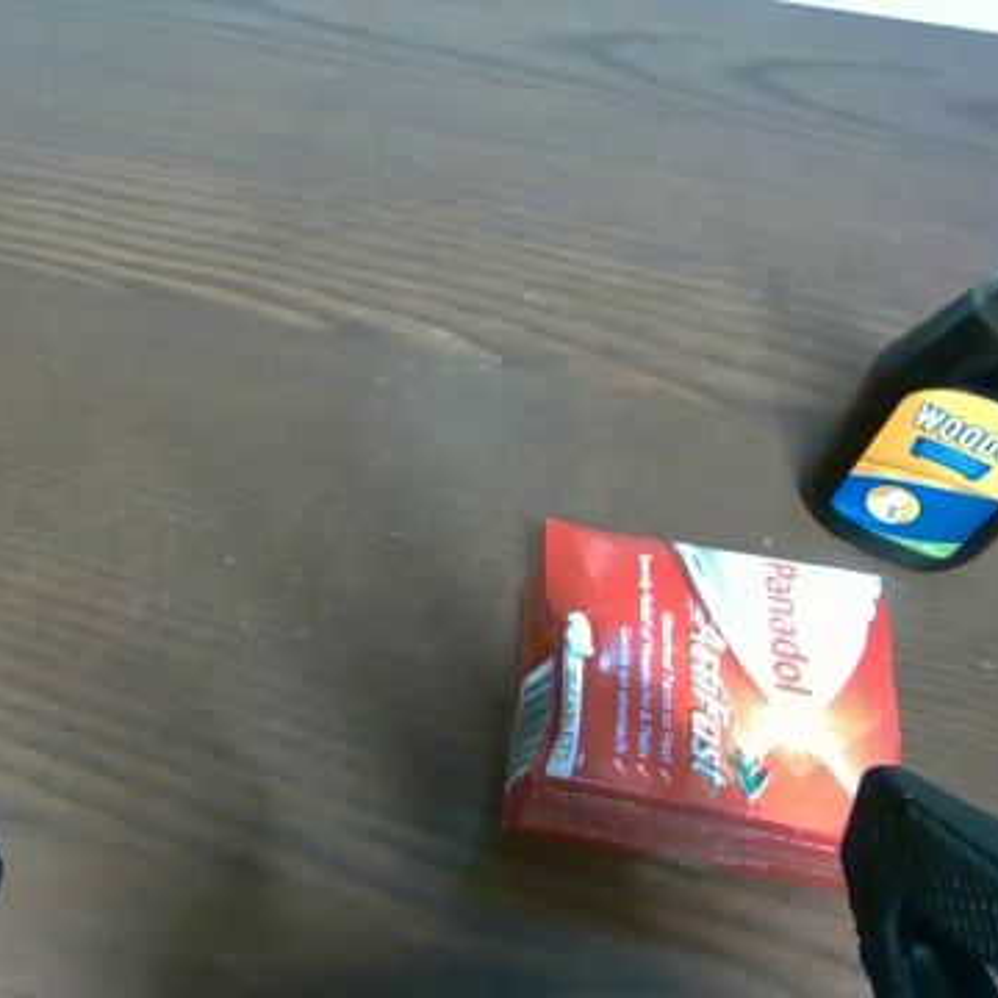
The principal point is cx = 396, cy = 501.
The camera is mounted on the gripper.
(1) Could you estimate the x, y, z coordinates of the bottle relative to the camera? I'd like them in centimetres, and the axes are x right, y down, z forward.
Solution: [14.1, -1.7, 22.3]
